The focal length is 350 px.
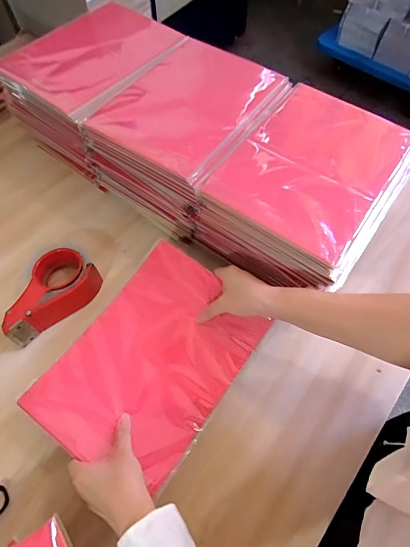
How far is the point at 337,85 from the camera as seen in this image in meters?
2.085

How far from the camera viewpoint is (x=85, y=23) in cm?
73.6

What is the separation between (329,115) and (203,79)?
23.0cm

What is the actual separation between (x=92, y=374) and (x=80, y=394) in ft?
0.093

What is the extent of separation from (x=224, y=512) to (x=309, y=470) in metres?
0.129

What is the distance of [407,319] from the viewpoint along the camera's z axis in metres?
0.382

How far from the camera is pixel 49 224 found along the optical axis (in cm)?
67.0

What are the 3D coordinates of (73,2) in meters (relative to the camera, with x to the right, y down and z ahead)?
(-0.313, -0.643, 0.826)

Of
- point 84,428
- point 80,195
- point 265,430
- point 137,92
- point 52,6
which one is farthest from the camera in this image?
point 52,6

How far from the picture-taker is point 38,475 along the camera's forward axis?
0.474m

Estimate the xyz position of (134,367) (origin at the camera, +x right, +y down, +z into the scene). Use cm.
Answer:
(-9.8, 13.0, 48.2)

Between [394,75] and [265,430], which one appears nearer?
[265,430]

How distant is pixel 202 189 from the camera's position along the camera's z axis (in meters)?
0.496

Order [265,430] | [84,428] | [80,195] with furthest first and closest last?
[80,195] > [265,430] > [84,428]

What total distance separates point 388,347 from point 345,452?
19.4 cm

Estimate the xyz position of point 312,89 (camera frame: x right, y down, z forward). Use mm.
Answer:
(181, -310, 586)

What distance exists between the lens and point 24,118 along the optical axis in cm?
69.3

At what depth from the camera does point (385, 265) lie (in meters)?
0.616

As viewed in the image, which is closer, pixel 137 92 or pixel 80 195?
pixel 137 92

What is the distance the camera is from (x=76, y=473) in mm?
395

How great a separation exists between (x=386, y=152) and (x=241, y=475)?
0.534 m

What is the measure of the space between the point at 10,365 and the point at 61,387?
13.8 cm

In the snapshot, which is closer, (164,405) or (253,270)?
(164,405)
